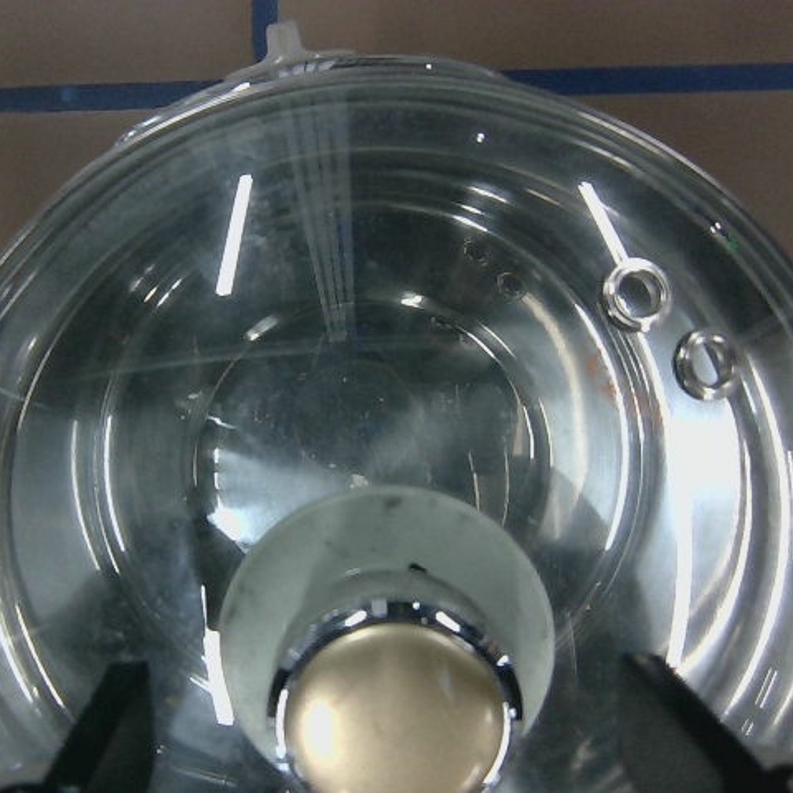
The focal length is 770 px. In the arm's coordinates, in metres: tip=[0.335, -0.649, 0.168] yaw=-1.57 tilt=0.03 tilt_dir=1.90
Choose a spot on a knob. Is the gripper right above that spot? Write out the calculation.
Knob: pixel (392, 717)
Going straight down, the gripper lands at: (378, 673)
Offset right in the image: about 0.001 m
Offset up in the image: about 0.006 m (measured in the arm's xy plane; from this camera angle, the point appears below the landing spot)
Image right, in the arm's axes = (cos(yaw), sin(yaw)) = (cos(-1.57), sin(-1.57)) = (0.001, -1.000)
Image up, in the arm's axes = (-sin(yaw), cos(yaw)) = (1.000, 0.001)
Move = offset right * image right + offset up * image up = 0.001 * (0.001, -1.000) + 0.006 * (1.000, 0.001) = (0.006, -0.001) m
Goal = tip + move = (0.335, -0.649) + (0.006, -0.001) = (0.341, -0.650) m
Length of the move = sqrt(0.006^2 + (-0.001)^2) = 0.006 m
Lined up (within 0.02 m)? 0.006 < 0.02, so yes
